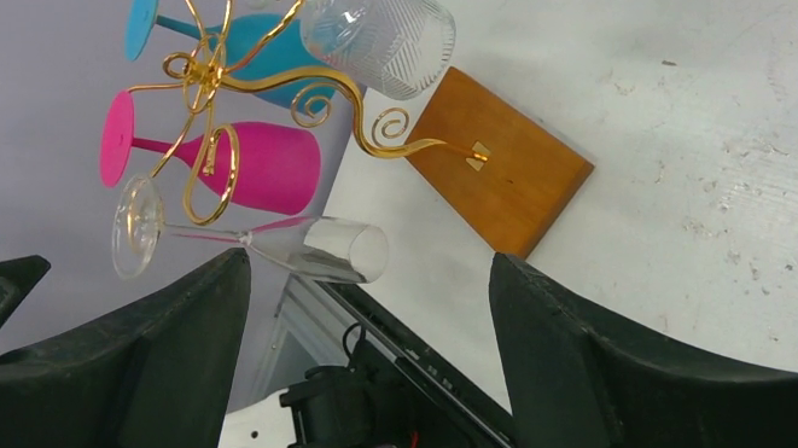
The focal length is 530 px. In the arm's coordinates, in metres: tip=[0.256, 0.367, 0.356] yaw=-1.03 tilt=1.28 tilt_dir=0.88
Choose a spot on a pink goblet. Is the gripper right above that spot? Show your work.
Pink goblet: pixel (281, 160)
Spot straight below the gripper: (735, 302)
Error right in the picture: about -0.271 m
Error up in the picture: about 0.126 m
Picture right, in the arm's axes = (cos(yaw), sin(yaw)) = (cos(-1.03), sin(-1.03)) = (0.515, -0.857)
Picture up, in the arm's axes = (-sin(yaw), cos(yaw)) = (0.857, 0.515)
Move = error right * picture right + error up * picture up = -0.271 * (0.515, -0.857) + 0.126 * (0.857, 0.515) = (-0.032, 0.297) m
New position = tip + move = (0.256, 0.367) + (-0.032, 0.297) = (0.224, 0.664) m
Distance to move = sqrt((-0.032)^2 + 0.297^2) = 0.299 m
Lined up (within 0.02 m)? 0.299 >= 0.02, so no
